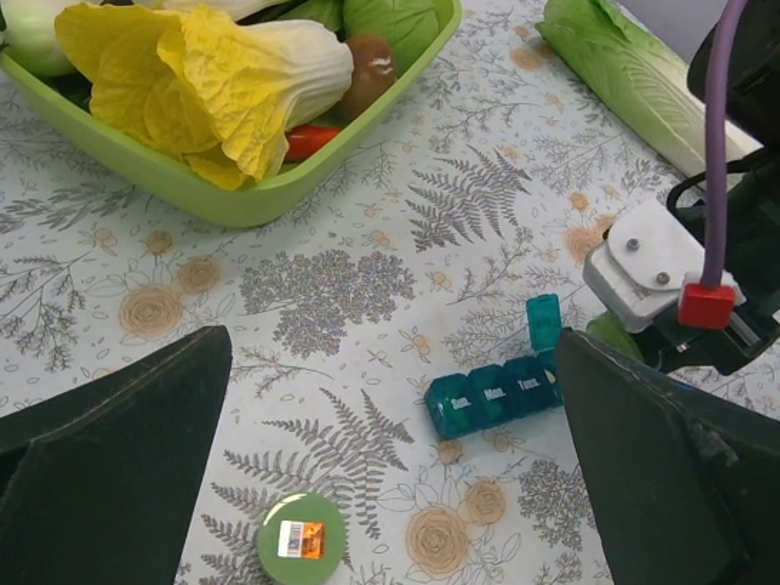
**Can you estimate how wide the green cap at 285,534 actually is, in cm?**
4.7 centimeters

**Camera-to-green cap at 285,534 range, in cm?**
30.6 centimeters

